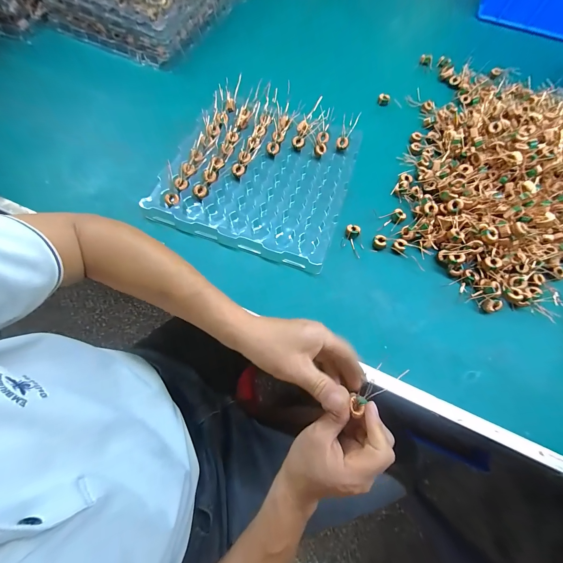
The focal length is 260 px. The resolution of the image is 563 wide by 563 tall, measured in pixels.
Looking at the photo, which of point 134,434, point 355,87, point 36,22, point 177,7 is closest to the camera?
point 134,434

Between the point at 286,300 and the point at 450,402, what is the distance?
0.251m

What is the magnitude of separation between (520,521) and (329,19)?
5.737 feet

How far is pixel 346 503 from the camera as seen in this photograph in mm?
454

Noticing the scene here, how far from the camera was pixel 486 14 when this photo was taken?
2.120 ft

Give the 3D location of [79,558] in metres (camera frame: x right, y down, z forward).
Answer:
(-0.141, 0.193, 0.185)

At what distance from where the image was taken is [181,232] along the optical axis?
1.339 ft

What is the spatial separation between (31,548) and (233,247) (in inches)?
13.04

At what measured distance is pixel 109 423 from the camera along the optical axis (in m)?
0.268

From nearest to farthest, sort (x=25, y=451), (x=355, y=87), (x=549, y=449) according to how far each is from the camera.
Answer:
(x=25, y=451)
(x=549, y=449)
(x=355, y=87)

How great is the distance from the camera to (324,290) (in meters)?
0.387

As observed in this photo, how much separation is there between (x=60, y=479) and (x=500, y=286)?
0.522m

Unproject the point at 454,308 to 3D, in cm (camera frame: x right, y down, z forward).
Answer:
(25.4, 4.0, 38.9)

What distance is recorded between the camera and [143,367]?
1.221 feet

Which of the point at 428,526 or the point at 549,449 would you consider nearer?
the point at 549,449

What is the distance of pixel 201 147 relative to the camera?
1.484ft

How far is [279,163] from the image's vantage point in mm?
454

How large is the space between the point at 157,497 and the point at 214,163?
450 millimetres

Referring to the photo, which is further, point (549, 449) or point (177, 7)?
point (177, 7)

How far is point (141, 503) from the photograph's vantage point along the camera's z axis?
0.255m

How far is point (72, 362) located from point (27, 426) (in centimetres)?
11.4

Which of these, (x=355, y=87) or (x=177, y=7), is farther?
(x=355, y=87)

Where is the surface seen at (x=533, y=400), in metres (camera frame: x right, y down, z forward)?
(0.331, 0.156, 0.348)
